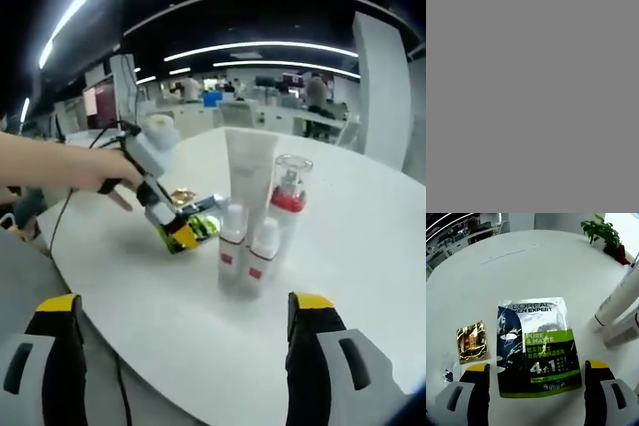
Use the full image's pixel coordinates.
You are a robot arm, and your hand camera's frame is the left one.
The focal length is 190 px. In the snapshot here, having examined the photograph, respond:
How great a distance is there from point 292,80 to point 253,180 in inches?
206.87

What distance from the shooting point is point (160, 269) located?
278 millimetres

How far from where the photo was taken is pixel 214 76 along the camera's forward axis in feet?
14.55

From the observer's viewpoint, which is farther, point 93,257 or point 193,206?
point 193,206

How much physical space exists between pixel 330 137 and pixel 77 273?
3.31 meters

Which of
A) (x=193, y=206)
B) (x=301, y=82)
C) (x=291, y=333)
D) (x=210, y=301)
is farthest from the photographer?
(x=301, y=82)

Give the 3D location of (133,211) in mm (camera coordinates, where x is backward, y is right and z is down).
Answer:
(-409, -183, -3)

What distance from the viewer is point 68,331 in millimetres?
52

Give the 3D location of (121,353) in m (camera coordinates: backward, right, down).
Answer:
(-0.162, -0.103, 0.174)

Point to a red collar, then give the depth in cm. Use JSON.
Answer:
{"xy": [291, 200], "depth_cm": 18.7}

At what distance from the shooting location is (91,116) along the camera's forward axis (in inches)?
25.81

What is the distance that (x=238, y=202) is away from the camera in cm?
23.8

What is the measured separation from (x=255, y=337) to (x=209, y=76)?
5.89 m

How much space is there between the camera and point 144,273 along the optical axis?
0.885 feet

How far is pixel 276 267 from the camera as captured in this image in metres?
0.25

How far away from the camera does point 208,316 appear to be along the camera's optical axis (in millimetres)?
214

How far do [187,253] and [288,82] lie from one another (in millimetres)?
5306

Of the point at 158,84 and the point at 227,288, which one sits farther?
the point at 158,84

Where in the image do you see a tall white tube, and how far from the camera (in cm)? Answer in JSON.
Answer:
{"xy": [248, 182], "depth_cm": 21.7}
